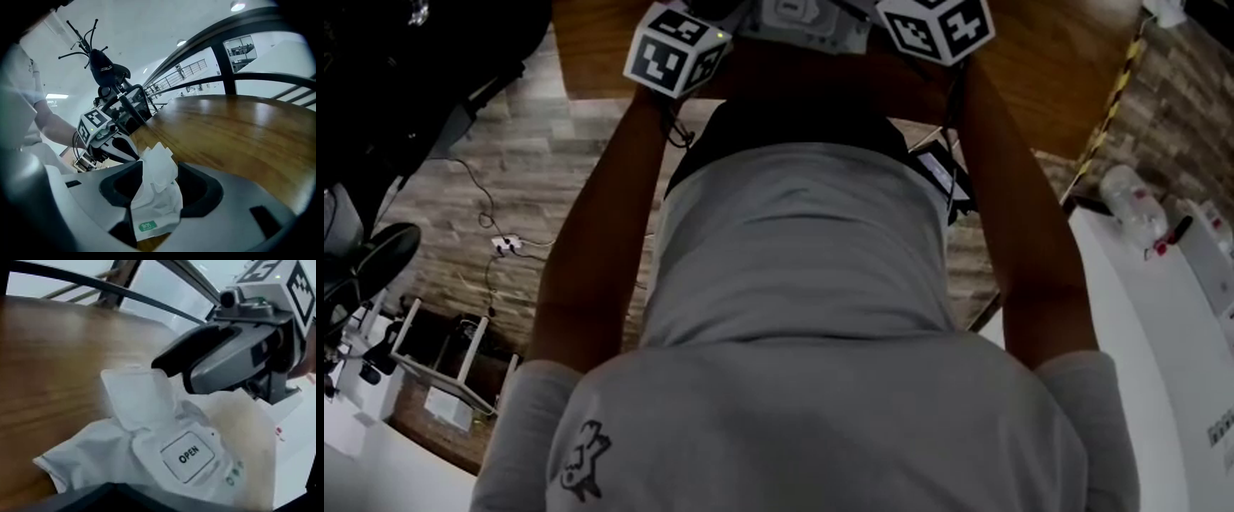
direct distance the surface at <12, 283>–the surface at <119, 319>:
167 centimetres
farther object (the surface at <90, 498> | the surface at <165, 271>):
the surface at <165, 271>
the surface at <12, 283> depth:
126 centimetres
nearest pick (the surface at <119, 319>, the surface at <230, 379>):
the surface at <230, 379>
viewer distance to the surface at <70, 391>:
19 centimetres
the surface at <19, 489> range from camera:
9 centimetres
